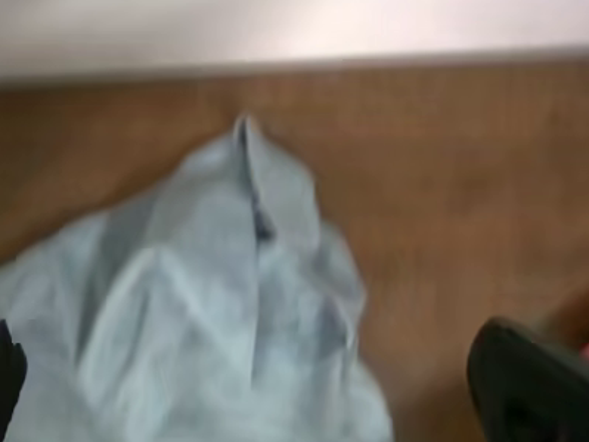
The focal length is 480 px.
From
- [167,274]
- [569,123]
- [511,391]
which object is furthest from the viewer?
[569,123]

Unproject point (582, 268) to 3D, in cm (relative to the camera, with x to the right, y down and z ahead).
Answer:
(13.7, 2.3, 24.3)

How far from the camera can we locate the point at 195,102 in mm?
256

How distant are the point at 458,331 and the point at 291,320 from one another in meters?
0.081

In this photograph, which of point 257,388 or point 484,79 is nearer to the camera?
point 257,388

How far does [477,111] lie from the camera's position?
0.833ft

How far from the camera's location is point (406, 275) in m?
0.243

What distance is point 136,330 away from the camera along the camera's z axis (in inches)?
9.37

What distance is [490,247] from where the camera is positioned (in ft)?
0.804

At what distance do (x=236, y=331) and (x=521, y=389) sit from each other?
160 mm

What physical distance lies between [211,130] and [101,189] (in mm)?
68

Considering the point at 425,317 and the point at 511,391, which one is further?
the point at 425,317

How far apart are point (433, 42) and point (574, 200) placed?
10.4cm

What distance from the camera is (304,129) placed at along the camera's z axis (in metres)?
0.253

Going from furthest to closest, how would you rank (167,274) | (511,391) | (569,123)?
(569,123)
(167,274)
(511,391)

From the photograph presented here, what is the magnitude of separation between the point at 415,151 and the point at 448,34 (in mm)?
56

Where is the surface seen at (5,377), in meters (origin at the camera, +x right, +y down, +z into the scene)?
(-0.058, 0.031, 0.089)

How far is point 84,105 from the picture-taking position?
255mm

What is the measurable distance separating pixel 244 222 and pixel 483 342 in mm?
155

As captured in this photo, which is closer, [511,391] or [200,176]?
[511,391]

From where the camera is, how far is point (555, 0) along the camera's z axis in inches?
7.99

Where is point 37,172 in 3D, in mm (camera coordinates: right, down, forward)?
(-142, -27, 251)

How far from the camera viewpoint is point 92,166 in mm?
251
